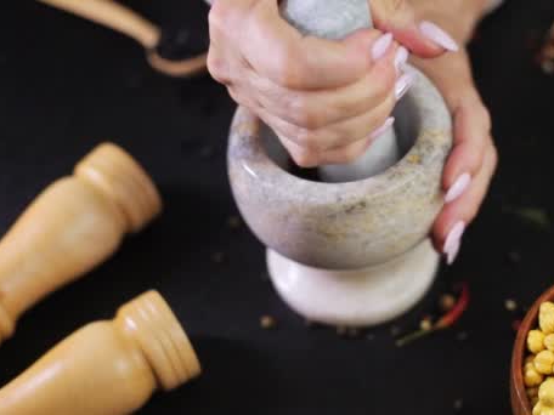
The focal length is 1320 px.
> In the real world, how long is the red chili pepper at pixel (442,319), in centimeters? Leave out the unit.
5.0
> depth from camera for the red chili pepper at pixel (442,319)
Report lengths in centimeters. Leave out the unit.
75.2
